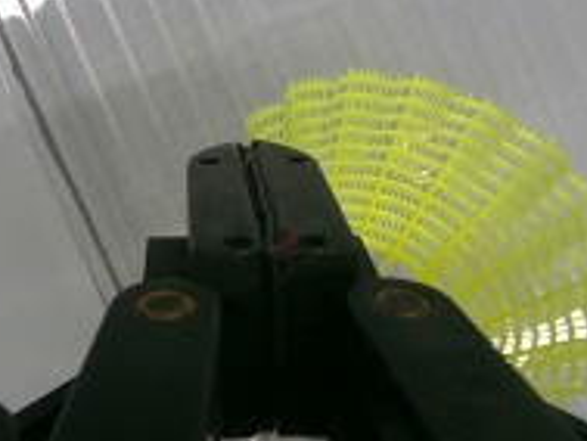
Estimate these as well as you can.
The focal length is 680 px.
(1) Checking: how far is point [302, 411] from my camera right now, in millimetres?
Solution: about 90mm
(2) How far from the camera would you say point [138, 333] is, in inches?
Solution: about 2.9in
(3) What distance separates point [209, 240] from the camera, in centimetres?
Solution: about 9.0cm
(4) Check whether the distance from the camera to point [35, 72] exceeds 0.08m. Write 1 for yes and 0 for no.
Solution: 1
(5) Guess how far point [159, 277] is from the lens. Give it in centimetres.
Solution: about 9.2cm
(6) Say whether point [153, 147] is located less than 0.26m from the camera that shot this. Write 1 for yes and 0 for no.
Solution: 1
